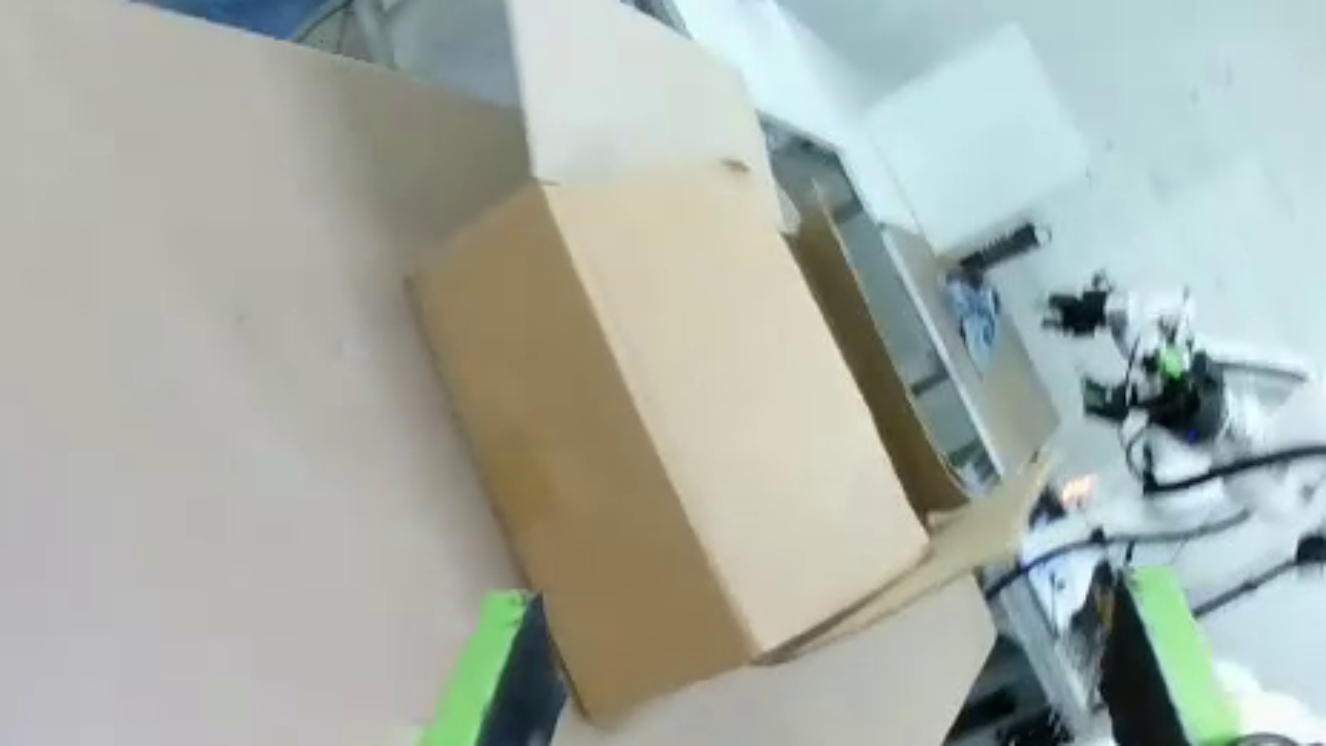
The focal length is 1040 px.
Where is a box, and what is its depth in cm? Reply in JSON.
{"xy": [693, 484], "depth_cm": 45.2}
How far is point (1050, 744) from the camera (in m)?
1.894
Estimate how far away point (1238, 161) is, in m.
3.318
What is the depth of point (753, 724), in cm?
59.8
